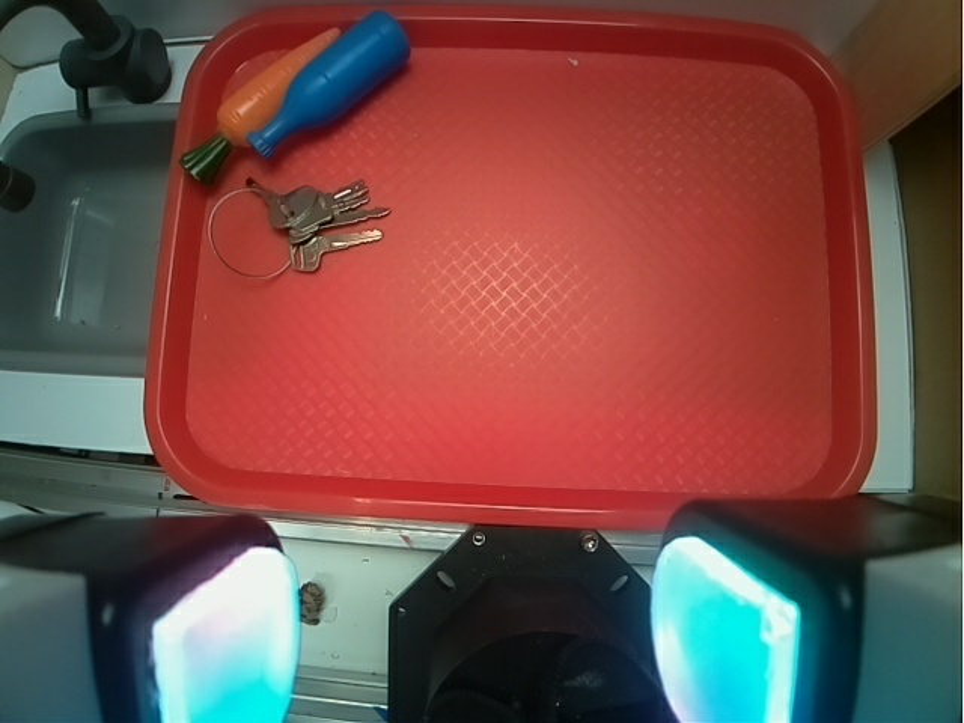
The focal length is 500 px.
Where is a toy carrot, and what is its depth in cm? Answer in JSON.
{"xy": [259, 94], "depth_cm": 28.3}
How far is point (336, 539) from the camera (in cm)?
28.7
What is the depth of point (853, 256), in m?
0.277
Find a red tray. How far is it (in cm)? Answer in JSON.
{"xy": [601, 300], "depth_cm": 29.0}
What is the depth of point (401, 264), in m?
0.295
